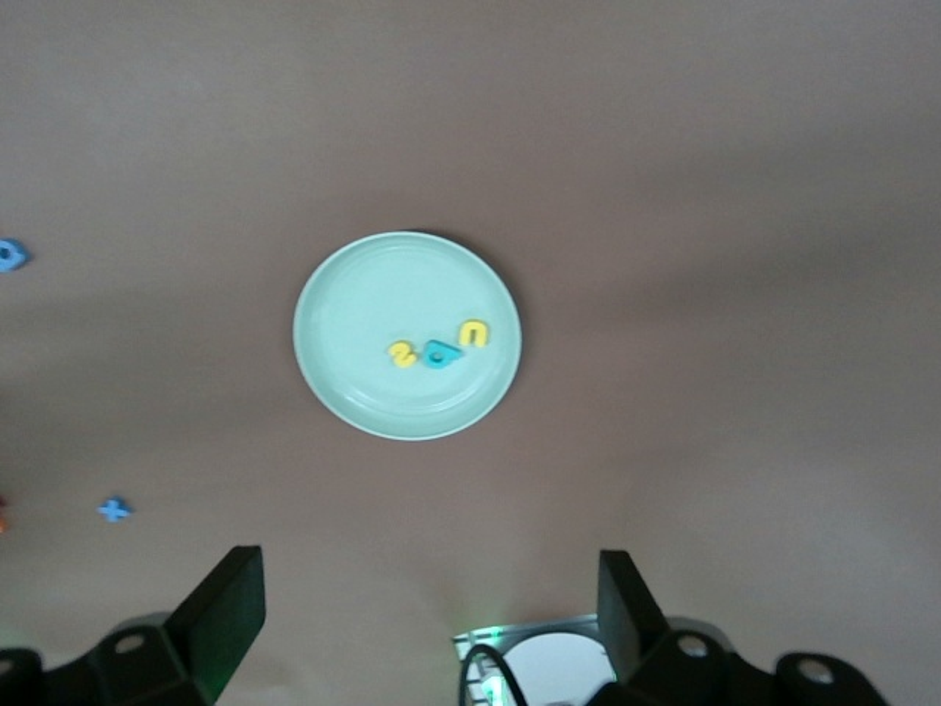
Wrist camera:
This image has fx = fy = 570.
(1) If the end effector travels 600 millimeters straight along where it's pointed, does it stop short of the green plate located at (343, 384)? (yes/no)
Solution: no
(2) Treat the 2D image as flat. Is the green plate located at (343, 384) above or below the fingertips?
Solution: above
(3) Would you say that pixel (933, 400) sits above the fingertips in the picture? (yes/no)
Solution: yes
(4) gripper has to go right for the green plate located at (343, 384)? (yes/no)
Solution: no
